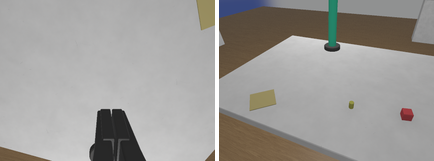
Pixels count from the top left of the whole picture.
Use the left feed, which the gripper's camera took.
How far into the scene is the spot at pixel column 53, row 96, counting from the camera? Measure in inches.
around 16.6 in
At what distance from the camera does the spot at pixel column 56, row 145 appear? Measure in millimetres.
around 487 mm
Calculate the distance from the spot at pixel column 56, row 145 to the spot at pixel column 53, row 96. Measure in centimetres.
around 17.5 cm
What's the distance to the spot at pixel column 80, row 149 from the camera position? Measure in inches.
around 19.7 in
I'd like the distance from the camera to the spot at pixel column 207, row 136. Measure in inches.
around 20.3 in
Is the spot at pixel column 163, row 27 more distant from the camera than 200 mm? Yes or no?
yes
